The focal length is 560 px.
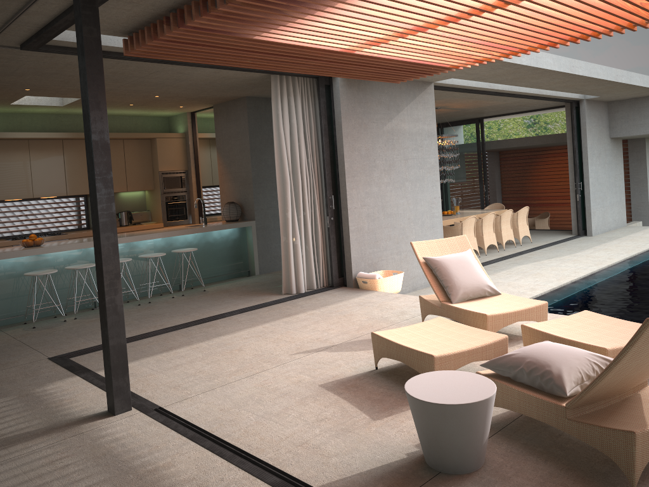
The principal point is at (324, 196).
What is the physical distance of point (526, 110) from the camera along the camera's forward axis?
587 inches

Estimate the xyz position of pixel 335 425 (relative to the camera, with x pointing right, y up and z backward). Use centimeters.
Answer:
(7, -142, -348)

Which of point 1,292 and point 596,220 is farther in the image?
point 596,220

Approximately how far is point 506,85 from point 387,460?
9.05 m

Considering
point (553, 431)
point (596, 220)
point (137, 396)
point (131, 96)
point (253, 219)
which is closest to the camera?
point (553, 431)

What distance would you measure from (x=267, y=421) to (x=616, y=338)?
247 cm

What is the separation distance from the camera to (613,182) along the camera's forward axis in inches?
566

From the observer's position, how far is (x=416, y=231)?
8.71 m

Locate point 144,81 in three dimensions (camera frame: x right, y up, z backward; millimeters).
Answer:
(-2366, 1508, -7350)

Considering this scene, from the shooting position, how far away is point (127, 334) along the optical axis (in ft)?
19.7

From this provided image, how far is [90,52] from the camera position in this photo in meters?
3.77

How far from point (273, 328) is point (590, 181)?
10308 mm

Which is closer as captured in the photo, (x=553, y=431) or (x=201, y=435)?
(x=553, y=431)

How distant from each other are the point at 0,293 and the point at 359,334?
14.8ft

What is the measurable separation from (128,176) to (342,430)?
7879 mm

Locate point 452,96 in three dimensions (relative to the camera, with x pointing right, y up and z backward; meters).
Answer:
(2.53, 1.98, -11.10)

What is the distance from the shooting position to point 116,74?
6794mm

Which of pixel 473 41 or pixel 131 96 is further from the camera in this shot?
pixel 131 96

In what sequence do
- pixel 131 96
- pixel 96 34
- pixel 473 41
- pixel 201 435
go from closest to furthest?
pixel 201 435
pixel 96 34
pixel 473 41
pixel 131 96

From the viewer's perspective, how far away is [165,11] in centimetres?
452

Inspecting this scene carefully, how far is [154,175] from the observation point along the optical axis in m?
10.5

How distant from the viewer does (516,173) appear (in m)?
20.7

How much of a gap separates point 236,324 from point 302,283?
1.50 m
